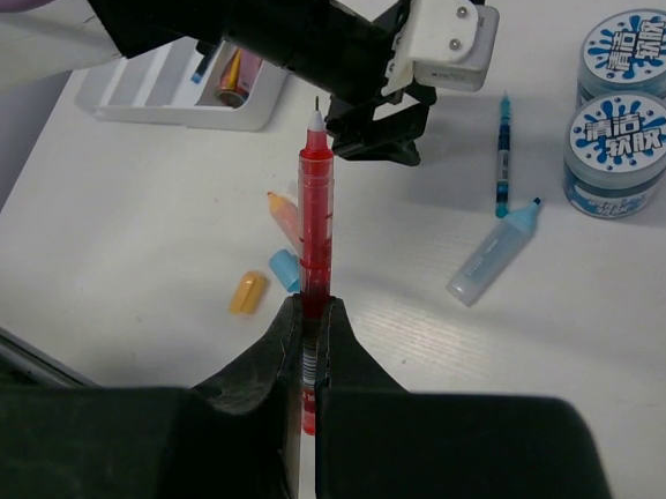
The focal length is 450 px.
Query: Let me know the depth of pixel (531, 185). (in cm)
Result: 37.3 cm
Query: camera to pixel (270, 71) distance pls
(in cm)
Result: 51.0 cm
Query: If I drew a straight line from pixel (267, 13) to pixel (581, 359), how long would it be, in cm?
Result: 31.1 cm
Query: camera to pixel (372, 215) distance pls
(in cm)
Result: 42.7 cm
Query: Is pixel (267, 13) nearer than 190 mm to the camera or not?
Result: no
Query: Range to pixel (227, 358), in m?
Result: 0.444 m
